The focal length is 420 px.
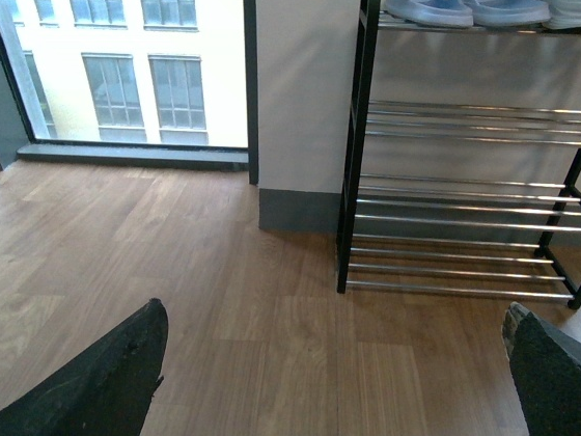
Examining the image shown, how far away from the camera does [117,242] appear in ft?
3.318

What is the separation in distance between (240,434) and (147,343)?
0.587m

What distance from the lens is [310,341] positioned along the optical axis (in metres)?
0.739

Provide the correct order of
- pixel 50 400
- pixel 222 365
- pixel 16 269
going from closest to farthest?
pixel 50 400 < pixel 222 365 < pixel 16 269

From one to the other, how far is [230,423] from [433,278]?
49.8 cm

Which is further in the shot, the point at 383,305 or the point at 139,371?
the point at 383,305

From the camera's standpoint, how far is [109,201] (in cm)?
119.1

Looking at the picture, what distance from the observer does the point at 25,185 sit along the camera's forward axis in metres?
1.279

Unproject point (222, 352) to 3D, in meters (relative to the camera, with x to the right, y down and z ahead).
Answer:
(-0.119, 0.235, 0.719)

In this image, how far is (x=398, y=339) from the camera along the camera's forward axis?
74.2 centimetres

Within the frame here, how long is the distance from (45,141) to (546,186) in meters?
1.592

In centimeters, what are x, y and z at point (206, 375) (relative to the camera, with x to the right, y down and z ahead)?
(-13.8, 26.0, 67.9)

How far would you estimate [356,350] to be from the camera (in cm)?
72.2

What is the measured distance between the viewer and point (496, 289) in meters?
0.851

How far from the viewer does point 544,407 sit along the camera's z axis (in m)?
0.081

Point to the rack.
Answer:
(471, 200)

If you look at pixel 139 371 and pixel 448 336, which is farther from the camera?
pixel 448 336

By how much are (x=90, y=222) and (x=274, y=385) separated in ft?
2.313
